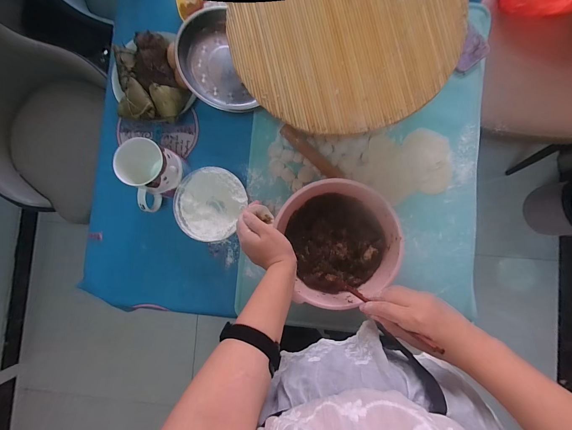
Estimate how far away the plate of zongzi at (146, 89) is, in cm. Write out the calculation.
Endpoints: (148, 30), (148, 120)
Real span: about 17.9 cm
Span in the image = 120 - 30 = 90 px
Focal length: about 280 px
Depth = focal length * real span / span in the image = 280 * 17.9 / 90 = 55.7 cm
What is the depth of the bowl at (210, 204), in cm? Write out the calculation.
Endpoints: (210, 166), (210, 242)
Real span: about 15.2 cm
Span in the image = 242 - 166 = 76 px
Depth = focal length * real span / span in the image = 280 * 15.2 / 76 = 56.0 cm
